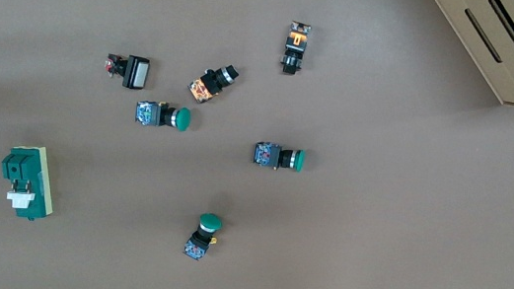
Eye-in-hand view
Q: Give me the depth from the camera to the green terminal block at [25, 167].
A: 0.612 m.
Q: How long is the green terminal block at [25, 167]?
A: Probably 0.121 m.
